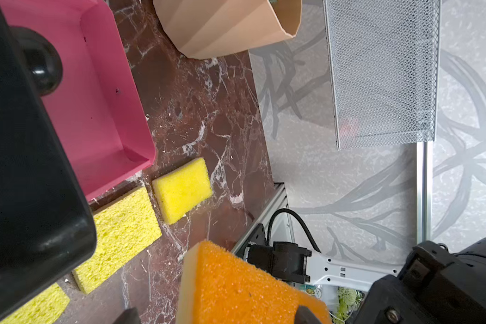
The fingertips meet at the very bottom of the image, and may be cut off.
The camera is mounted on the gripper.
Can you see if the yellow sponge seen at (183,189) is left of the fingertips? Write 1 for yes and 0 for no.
1
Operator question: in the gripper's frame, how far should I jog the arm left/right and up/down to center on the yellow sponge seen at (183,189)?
It's 2.1 inches to the left and 3.8 inches down.
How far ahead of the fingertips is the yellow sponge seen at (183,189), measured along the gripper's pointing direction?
11.3 inches along the approach axis.
